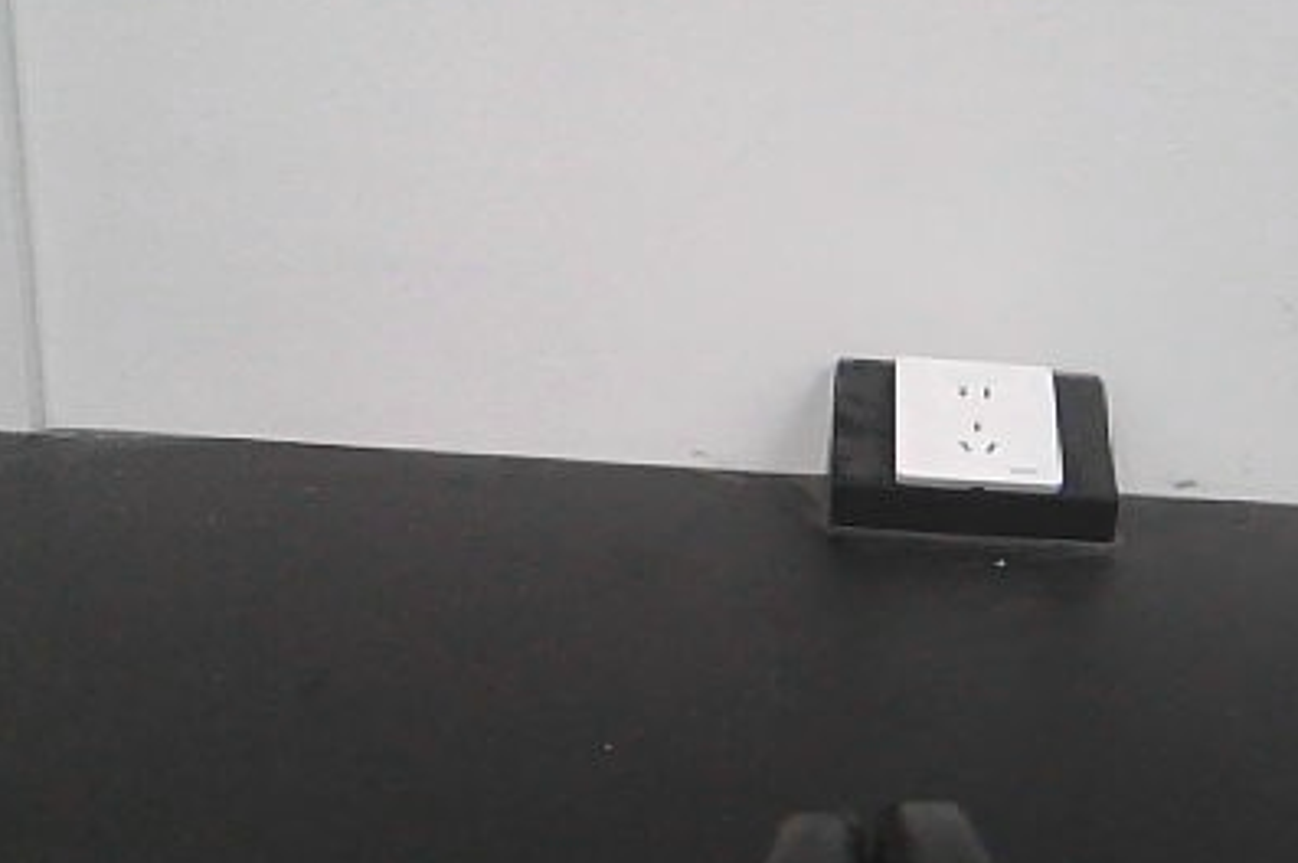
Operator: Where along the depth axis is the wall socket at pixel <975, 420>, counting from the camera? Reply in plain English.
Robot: Estimated at 83.8 centimeters.
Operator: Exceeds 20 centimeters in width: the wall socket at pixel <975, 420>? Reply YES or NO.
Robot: NO
